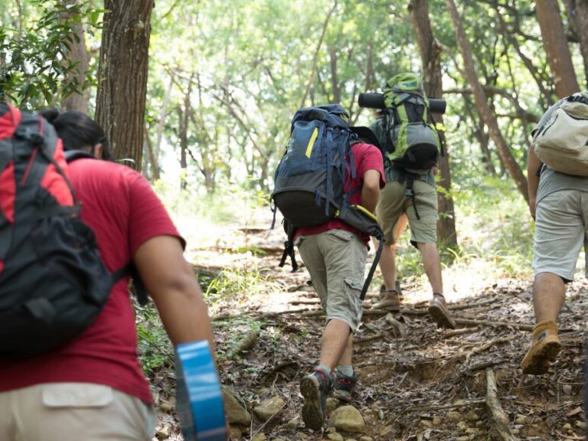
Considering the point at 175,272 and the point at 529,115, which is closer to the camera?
the point at 175,272

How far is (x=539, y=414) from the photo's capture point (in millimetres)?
4666

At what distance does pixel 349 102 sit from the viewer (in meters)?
33.4

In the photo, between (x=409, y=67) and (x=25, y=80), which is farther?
(x=409, y=67)

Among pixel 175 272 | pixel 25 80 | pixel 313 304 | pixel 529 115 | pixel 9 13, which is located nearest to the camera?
pixel 175 272

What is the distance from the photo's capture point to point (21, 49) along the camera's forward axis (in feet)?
16.7

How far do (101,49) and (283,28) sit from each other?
74.9ft

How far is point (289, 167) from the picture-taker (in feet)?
16.2

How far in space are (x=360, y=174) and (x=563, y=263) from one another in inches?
55.2

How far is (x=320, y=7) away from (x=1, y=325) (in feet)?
84.5

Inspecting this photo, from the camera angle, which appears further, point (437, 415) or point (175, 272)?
point (437, 415)

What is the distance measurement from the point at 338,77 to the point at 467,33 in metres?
8.50

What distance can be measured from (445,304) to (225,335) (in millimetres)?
1930

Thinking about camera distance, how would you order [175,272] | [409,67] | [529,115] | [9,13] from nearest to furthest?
[175,272] < [529,115] < [9,13] < [409,67]

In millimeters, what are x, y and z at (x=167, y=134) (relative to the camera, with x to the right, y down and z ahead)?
(-6341, -4310, 38601)

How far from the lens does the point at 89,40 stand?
51.2 ft

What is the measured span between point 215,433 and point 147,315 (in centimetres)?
459

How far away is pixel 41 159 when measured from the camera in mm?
1877

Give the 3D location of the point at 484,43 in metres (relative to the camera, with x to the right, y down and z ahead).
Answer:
(5.81, -5.41, 23.63)

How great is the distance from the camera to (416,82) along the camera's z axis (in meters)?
7.01

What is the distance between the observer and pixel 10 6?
76.1 feet

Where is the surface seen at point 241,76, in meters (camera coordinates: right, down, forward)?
(-2.08, -5.72, 30.62)

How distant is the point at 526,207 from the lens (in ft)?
46.2
